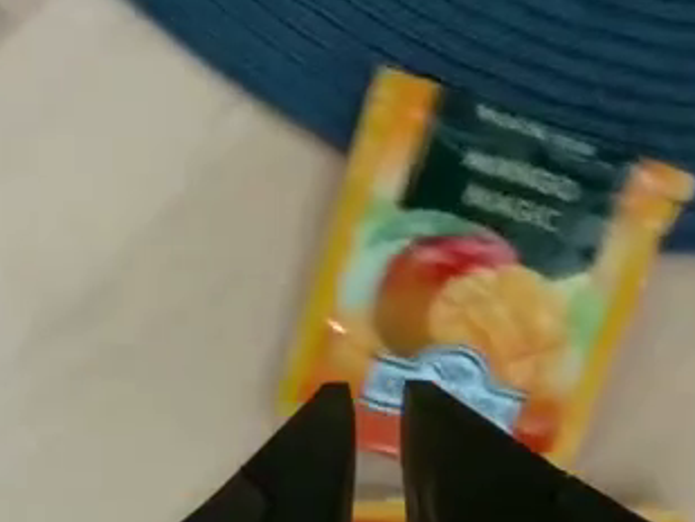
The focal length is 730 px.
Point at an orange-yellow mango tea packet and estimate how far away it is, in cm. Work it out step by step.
Pixel: (500, 223)
Endpoints: (326, 238), (617, 342)
Apparent span = sqrt((617 - 326)**2 + (342 - 238)**2) = 309 px
Real span ~ 6.9 cm
Depth = focal length * real span / apparent span = 730 * 6.9 / 309 = 16.3 cm
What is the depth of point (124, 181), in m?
0.151
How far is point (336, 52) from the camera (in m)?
0.151
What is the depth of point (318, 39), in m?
0.150
